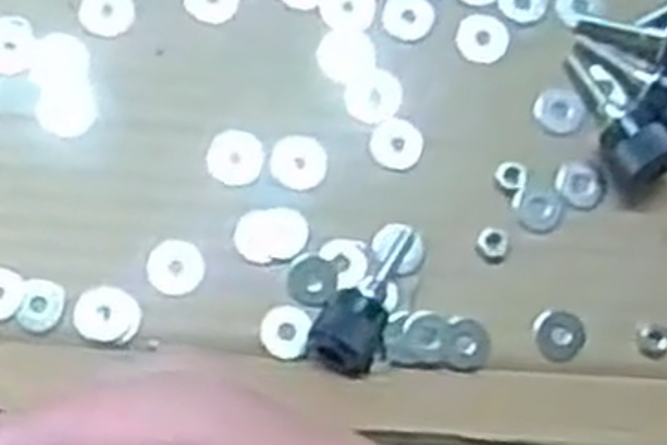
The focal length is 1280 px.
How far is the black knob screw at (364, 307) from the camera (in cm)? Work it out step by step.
Edges: (407, 227), (334, 373)
Real span ≈ 3.7 cm
Span in the image = √((407 - 334)² + (373 - 227)²) = 163 px
Depth = focal length × real span / span in the image = 1280 × 3.7 / 163 = 29.1 cm
